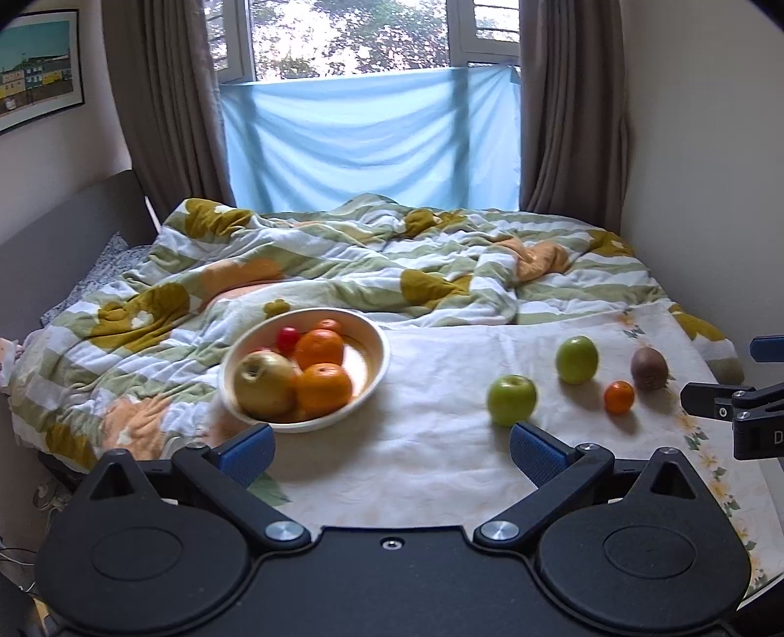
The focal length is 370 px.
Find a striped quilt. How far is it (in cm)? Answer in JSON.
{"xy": [123, 370], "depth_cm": 69.4}
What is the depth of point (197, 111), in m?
1.070
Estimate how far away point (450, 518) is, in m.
0.270
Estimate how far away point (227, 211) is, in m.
1.002
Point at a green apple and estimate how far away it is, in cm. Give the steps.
Location: (513, 394)
Edges: (507, 426), (515, 374)
Apparent size = sqrt((515 - 507)**2 + (426 - 374)**2) = 53 px
Actual size ~ 4.9 cm
Distance from the camera = focal length * actual size / apparent size = 370 * 4.9 / 53 = 34.2 cm
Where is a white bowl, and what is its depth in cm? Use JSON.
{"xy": [366, 361], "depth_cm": 41.3}
